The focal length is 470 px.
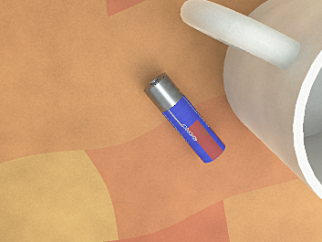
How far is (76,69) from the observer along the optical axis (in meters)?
0.237

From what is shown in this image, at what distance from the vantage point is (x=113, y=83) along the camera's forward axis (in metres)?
0.241

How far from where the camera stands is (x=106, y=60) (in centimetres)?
23.8

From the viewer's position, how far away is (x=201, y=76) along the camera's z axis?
0.245 meters

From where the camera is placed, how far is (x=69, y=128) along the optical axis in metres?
0.245

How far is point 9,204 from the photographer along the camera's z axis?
252 mm

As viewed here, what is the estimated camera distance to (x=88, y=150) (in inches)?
9.80

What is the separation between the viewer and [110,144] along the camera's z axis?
249 millimetres

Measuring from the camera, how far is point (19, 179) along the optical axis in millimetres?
249
